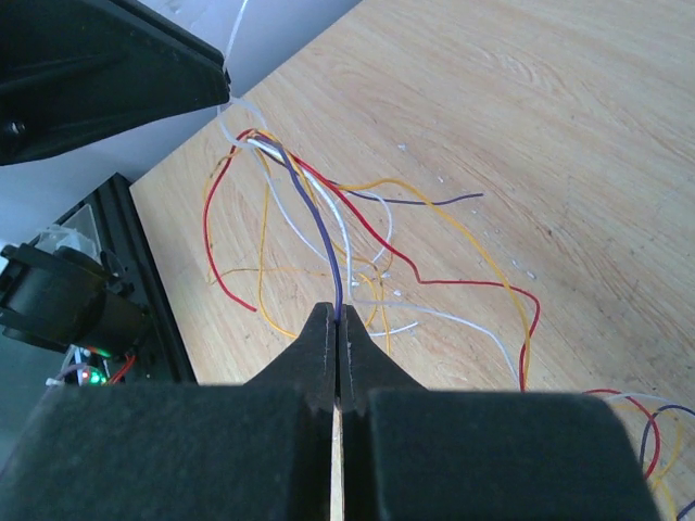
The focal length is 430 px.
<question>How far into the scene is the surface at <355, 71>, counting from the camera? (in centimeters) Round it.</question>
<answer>56 centimeters</answer>
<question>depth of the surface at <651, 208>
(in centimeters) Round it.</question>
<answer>33 centimeters</answer>
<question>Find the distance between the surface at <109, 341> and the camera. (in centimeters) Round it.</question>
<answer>43 centimeters</answer>
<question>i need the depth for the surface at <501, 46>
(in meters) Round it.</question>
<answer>0.47 meters</answer>
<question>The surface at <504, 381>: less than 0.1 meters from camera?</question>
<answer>No</answer>
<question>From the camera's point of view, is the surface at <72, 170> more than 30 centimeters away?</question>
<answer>Yes</answer>
